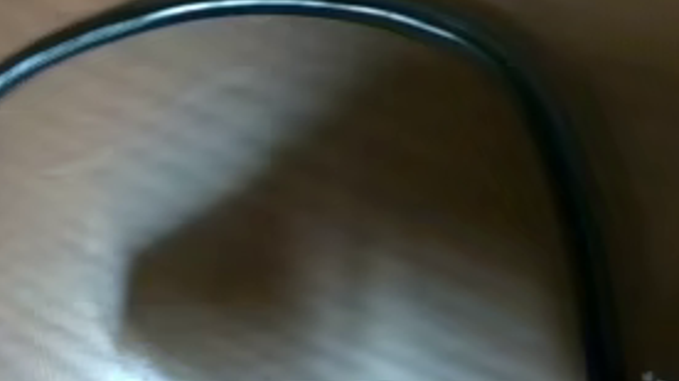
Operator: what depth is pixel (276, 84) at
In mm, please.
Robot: around 107 mm
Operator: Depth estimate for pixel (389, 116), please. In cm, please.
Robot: around 10.4 cm
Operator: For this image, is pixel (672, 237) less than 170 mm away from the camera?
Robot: yes
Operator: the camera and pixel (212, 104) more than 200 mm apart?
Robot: no
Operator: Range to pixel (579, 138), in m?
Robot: around 0.099 m
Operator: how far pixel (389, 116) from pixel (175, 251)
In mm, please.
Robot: around 37 mm
